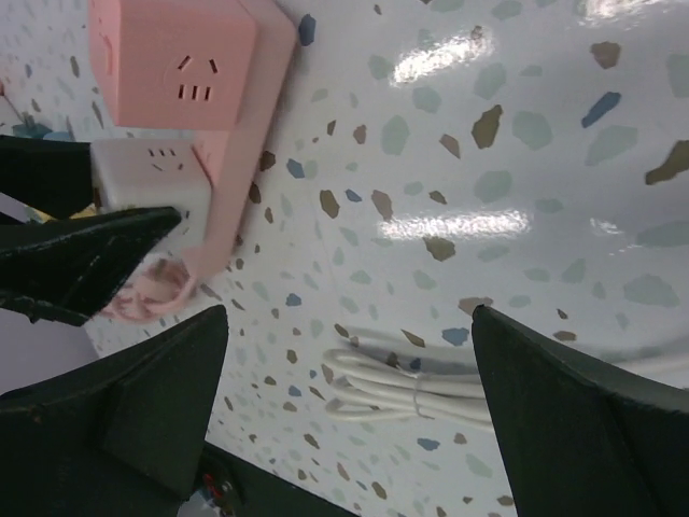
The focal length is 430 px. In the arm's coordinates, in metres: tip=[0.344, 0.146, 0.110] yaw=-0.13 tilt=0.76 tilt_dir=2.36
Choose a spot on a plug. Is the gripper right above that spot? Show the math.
Plug: at (140, 172)
Spot straight below the gripper: (466, 232)
Error right in the image ≈ -0.165 m
Error up in the image ≈ 0.024 m
Image right, in the arm's axes = (cos(yaw), sin(yaw)) = (cos(-0.13), sin(-0.13)) = (0.992, -0.130)
Image up, in the arm's axes = (-sin(yaw), cos(yaw)) = (0.130, 0.992)
Move = error right × image right + error up × image up = -0.165 × (0.992, -0.130) + 0.024 × (0.130, 0.992) = (-0.161, 0.045) m
Goal = tip + move = (0.344, 0.146) + (-0.161, 0.045) = (0.183, 0.191) m
Distance to move = √((-0.161)² + 0.045²) = 0.167 m
Lined up (within 0.02 m)? 0.167 ≥ 0.02, so no
